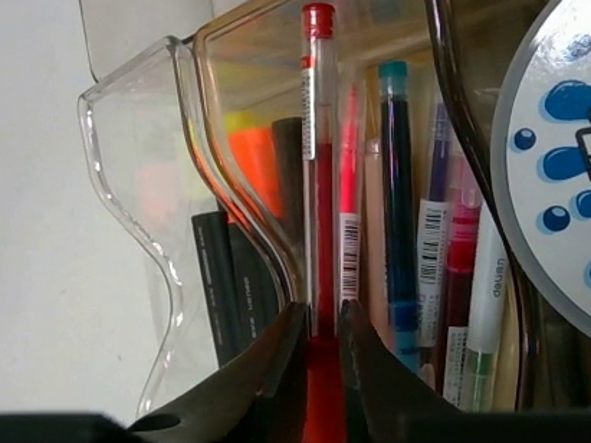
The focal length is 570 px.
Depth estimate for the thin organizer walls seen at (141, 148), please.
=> It's 318 mm away.
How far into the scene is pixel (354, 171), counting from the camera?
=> I'd estimate 187 mm.
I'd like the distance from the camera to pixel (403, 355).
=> I'd say 176 mm.
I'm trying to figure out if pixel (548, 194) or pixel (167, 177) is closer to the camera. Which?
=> That's pixel (548, 194).
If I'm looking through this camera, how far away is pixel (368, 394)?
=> Roughly 83 mm.
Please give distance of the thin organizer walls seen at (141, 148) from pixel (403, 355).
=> I'd say 201 mm.
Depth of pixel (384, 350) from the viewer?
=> It's roughly 104 mm from the lens.
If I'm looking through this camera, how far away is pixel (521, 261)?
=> 89 mm.
